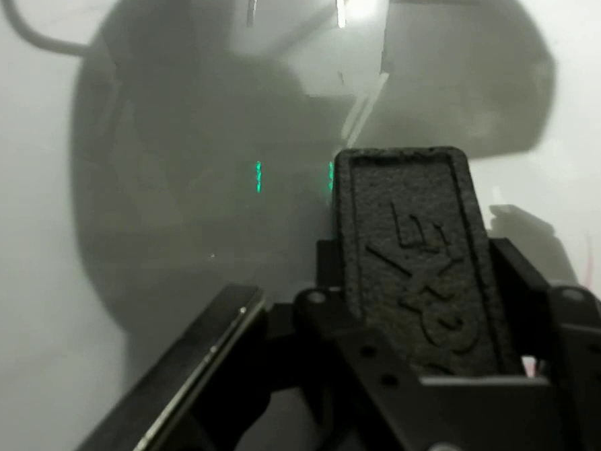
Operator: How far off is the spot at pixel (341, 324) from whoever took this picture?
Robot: Approximately 106 millimeters.
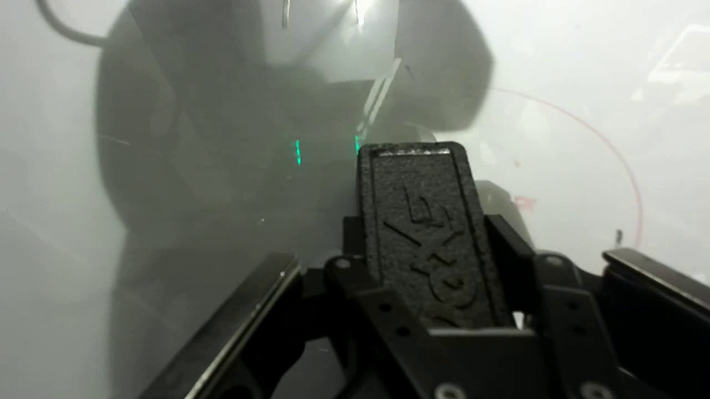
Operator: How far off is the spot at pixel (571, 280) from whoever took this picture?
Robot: Approximately 113 millimeters.
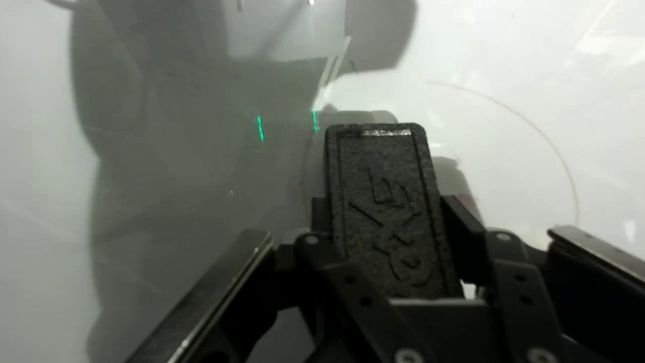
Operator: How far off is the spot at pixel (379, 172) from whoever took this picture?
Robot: Approximately 170 millimeters.
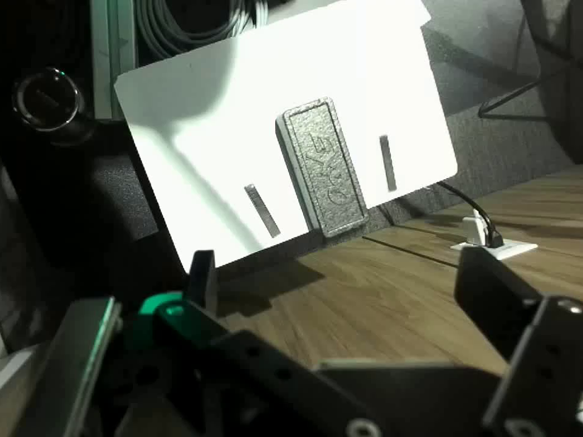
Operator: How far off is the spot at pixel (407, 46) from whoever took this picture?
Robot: Approximately 456 millimeters.
